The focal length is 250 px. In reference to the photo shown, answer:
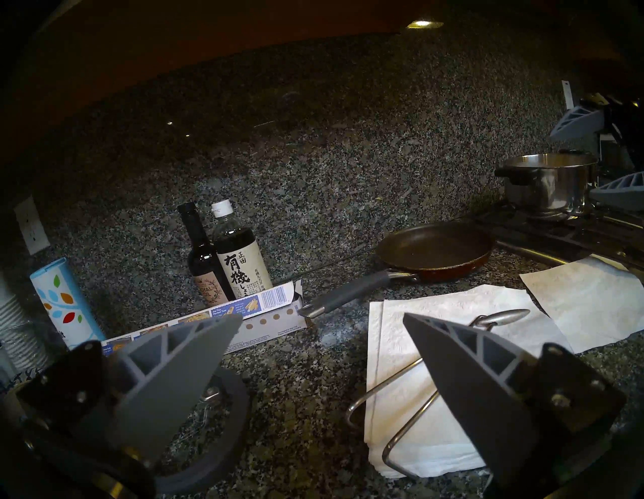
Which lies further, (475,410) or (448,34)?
(448,34)

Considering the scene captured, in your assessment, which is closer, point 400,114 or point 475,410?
point 475,410

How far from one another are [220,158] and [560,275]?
1.938ft

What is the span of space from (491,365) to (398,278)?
0.302m

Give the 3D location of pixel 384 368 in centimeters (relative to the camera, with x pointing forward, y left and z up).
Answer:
(20.4, -5.5, -10.2)

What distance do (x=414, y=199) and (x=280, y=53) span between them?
1.378ft

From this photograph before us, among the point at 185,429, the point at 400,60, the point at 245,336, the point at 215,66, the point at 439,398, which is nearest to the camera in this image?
the point at 439,398

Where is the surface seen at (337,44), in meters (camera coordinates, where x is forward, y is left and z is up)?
(0.433, -0.033, 0.409)

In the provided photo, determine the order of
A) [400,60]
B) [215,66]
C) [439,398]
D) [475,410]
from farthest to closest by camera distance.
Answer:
1. [400,60]
2. [215,66]
3. [439,398]
4. [475,410]

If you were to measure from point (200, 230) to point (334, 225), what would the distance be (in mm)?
271

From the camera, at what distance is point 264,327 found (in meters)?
0.346

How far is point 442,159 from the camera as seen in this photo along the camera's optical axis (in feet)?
1.852

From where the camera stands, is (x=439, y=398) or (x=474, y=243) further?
(x=474, y=243)

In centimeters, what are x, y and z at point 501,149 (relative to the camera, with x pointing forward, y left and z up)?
(60.8, -50.2, 28.1)

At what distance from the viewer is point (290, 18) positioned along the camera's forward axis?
0.328 meters

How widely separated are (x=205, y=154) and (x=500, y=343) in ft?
1.616

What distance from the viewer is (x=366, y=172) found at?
522 mm

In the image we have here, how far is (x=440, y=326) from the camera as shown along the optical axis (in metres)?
0.089

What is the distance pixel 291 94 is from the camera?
44.0 centimetres

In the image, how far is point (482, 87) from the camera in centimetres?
54.1

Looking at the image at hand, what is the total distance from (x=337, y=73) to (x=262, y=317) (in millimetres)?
472

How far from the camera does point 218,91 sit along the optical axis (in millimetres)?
403

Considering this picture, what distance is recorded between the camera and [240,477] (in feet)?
0.587
